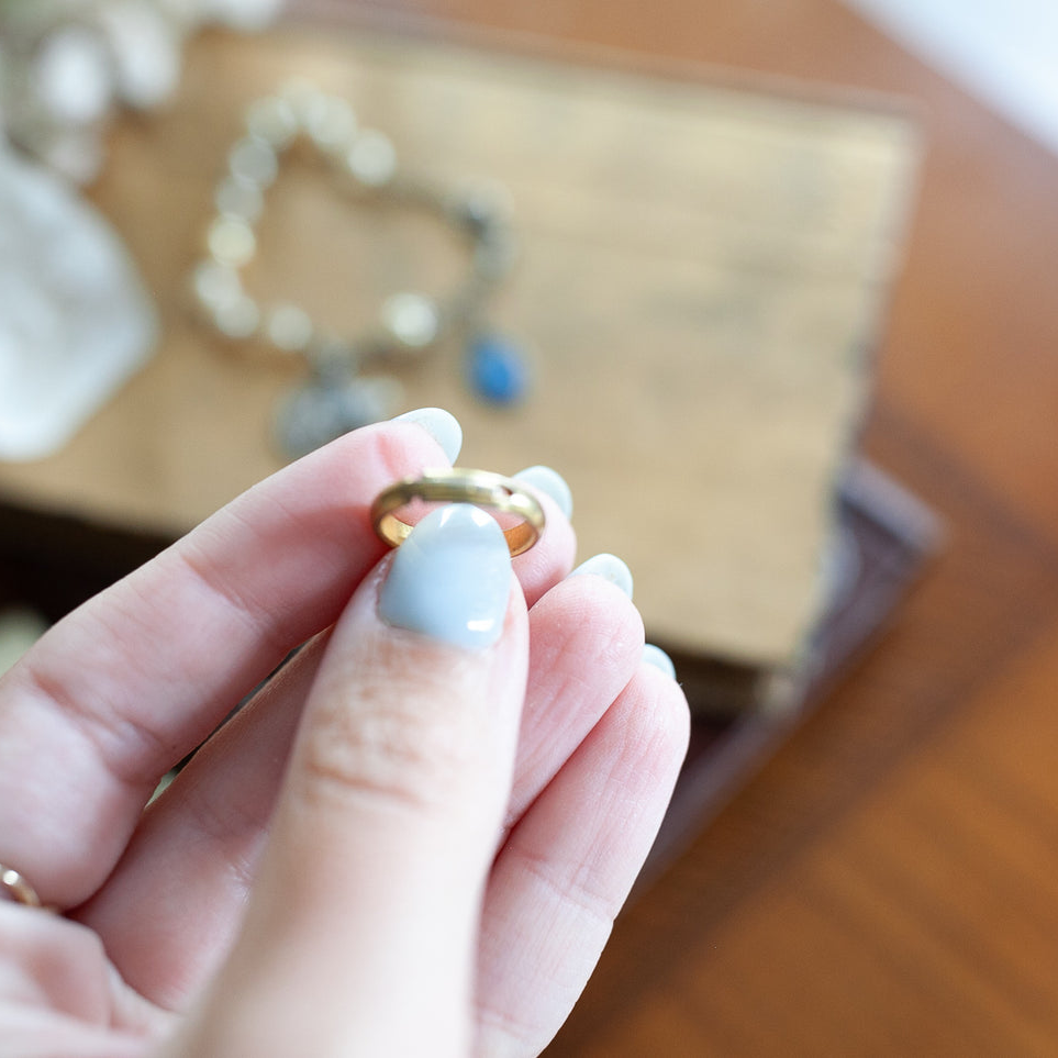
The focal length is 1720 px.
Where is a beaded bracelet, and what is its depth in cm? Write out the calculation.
Location: (399, 313)
Endpoints: (247, 110), (488, 402)
Size in pixels = sqrt((488 - 247)^2 + (402 - 110)^2) = 379 px
Actual size: about 7.0 cm
Distance = focal length * actual size / size in pixels = 1720 * 7.0 / 379 = 31.8 cm
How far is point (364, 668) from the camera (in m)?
0.188
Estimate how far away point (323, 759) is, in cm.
18.4
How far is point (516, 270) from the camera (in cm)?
31.9
